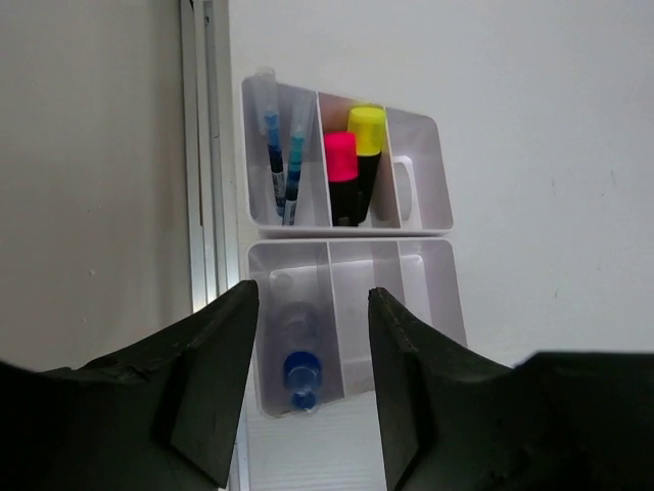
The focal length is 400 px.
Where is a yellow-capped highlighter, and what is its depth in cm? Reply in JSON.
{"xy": [366, 122], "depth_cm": 28.0}
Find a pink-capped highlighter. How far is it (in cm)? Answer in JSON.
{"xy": [341, 142], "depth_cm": 28.3}
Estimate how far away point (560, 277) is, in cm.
37.3
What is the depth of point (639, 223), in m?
0.39
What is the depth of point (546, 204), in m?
0.38
